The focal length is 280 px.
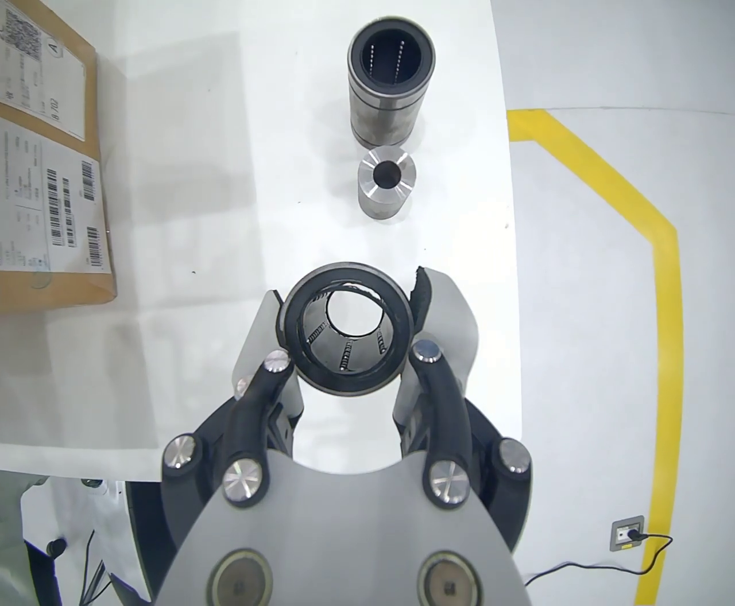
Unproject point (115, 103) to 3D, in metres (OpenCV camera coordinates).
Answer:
(-0.216, -0.170, 0.227)

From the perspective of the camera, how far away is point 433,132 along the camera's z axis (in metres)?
0.218

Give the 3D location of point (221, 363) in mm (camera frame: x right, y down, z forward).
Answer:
(-117, 62, 236)

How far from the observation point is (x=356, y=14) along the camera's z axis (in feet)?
0.704

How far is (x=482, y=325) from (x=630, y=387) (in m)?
0.971

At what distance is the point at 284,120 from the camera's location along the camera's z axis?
223 mm

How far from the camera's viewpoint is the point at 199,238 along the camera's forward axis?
0.231 meters

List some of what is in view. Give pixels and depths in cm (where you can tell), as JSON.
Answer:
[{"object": "tall tube", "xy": [390, 86], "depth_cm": 15.2}, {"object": "short tube", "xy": [383, 187], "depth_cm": 17.8}, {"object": "black-rimmed metal tube", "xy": [344, 344]}]

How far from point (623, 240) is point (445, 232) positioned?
0.936 metres

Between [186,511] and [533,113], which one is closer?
[186,511]

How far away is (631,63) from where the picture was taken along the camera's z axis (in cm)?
75.5

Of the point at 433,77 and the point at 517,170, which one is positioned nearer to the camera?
the point at 433,77

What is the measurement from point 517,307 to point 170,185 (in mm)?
311

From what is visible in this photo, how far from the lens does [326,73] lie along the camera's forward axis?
219 millimetres

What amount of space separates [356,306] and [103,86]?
0.304m

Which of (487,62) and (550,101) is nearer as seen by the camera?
(487,62)

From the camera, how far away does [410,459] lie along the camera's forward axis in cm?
6.3

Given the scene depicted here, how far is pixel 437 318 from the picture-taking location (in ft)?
0.302
